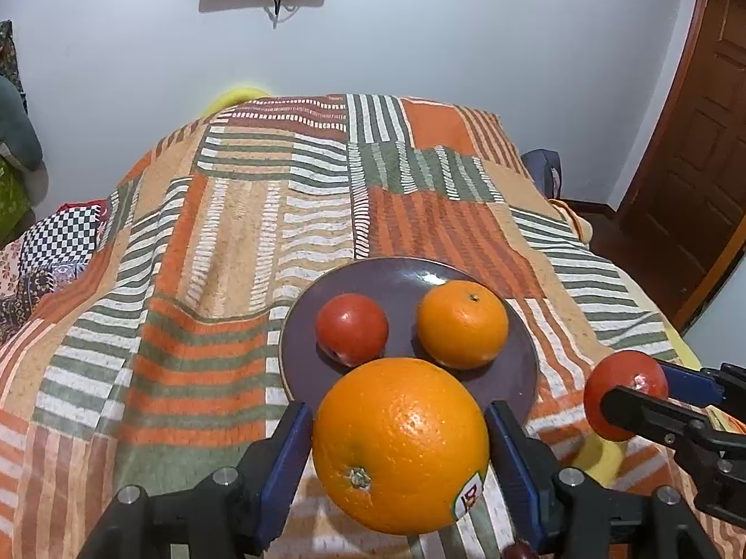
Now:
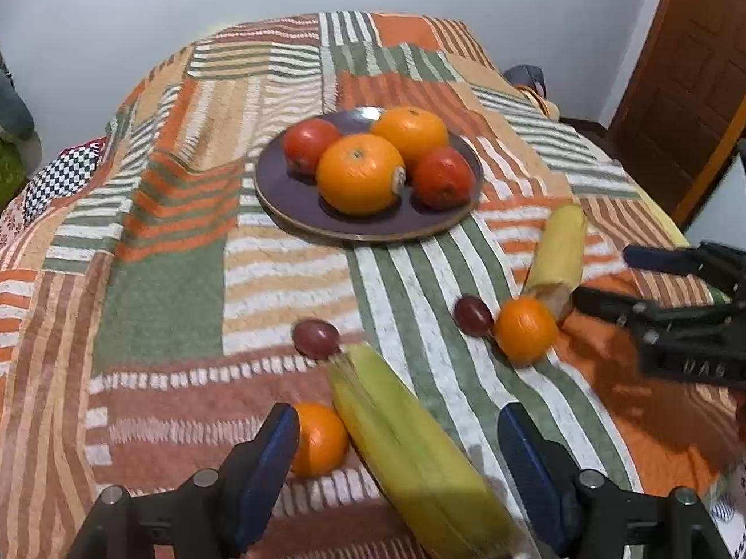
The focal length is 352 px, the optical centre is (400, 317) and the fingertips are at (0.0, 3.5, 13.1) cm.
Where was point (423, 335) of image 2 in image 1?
out of view
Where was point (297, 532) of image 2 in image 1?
out of view
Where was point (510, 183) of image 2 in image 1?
[563, 372]
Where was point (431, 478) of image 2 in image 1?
out of view
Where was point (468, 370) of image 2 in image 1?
out of view
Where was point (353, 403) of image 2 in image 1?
out of view
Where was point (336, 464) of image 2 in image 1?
out of view
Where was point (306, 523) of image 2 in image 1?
out of view
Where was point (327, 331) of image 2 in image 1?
out of view
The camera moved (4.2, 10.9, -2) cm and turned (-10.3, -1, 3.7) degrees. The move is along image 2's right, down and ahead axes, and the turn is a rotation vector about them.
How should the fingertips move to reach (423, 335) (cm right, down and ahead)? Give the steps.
In image 1: out of view, so can't triangulate
Depth by eye ≈ 20.0 cm
Right of the camera = (x − centre x) × depth / focal length = (423 − 400) × 20.0 / 352 = 1.3 cm
Down from the camera = (y − centre y) × depth / focal length = (335 − 317) × 20.0 / 352 = 1.0 cm
From the fingertips = (right, down, depth) − fingertips = (1.3, 1.0, 20.0) − (0.0, 3.5, 13.1) = (1.3, -2.5, 6.9) cm
If I closed now, would that point be between the fingertips? no
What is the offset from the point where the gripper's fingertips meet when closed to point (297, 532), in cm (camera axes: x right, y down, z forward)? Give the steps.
In image 1: out of view, so can't triangulate
Depth by eye ≈ 12.6 cm
Right of the camera ≈ -4.4 cm
Down from the camera ≈ 9.2 cm
From the fingertips = (right, down, depth) − fingertips = (-4.4, 9.2, 12.6) − (0.0, 3.5, 13.1) = (-4.4, 5.7, -0.5) cm
If I closed now, would that point be between the fingertips? no
